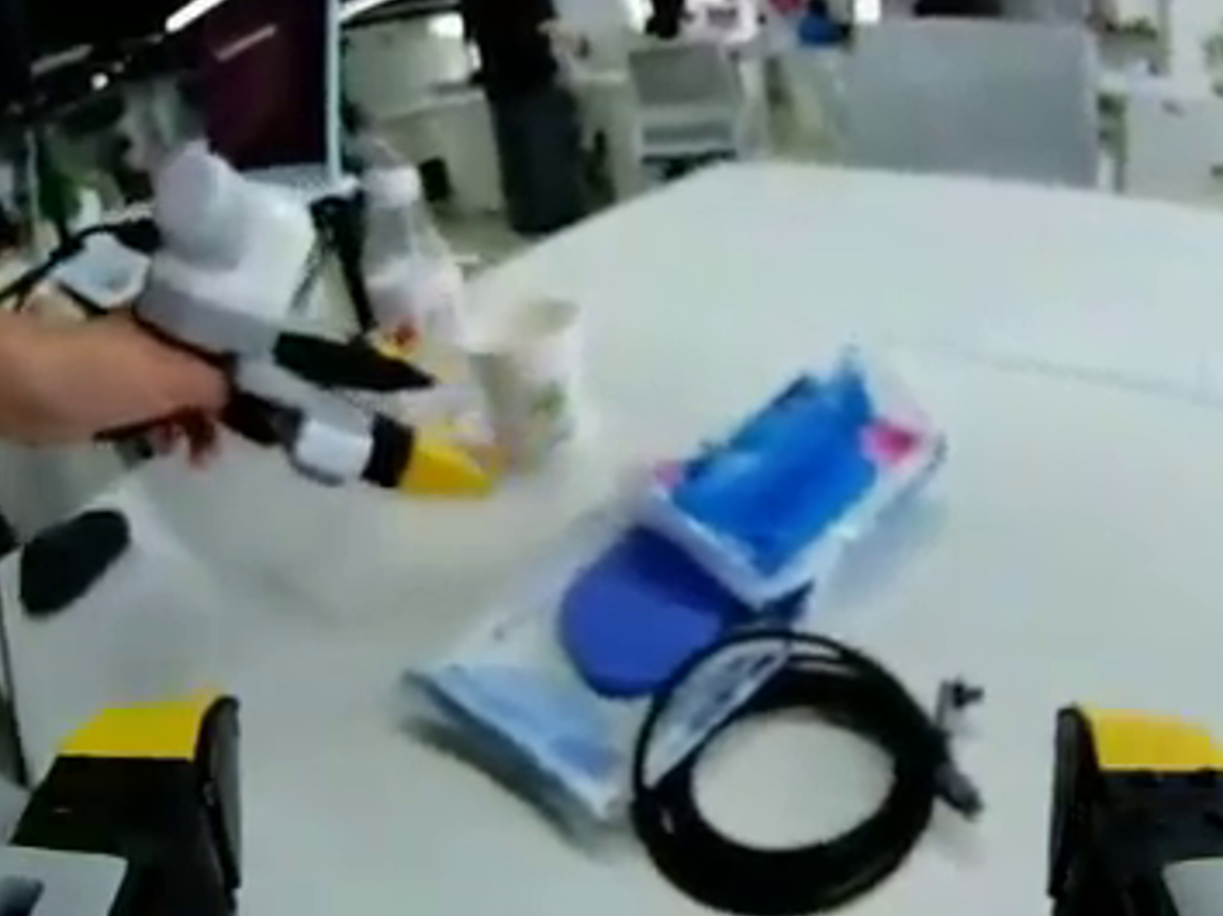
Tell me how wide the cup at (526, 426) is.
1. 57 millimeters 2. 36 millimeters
1

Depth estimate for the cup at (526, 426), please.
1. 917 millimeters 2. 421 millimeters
2

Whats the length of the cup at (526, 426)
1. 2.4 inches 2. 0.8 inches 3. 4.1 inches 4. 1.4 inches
3

